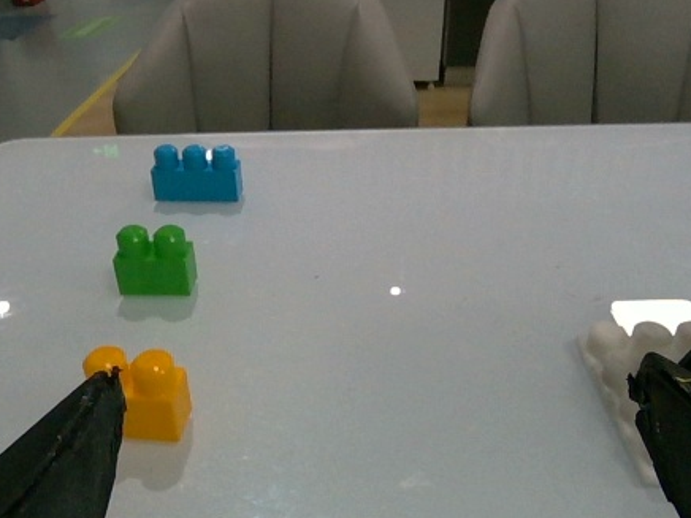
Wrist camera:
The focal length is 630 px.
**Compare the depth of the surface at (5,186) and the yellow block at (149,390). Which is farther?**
The surface at (5,186).

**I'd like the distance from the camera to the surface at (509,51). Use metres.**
0.97 m.

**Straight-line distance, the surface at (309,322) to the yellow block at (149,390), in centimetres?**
16 cm.

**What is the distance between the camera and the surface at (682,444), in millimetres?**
93 mm.

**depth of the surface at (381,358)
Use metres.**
0.49 m.

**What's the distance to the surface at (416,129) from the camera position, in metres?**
0.93 m.

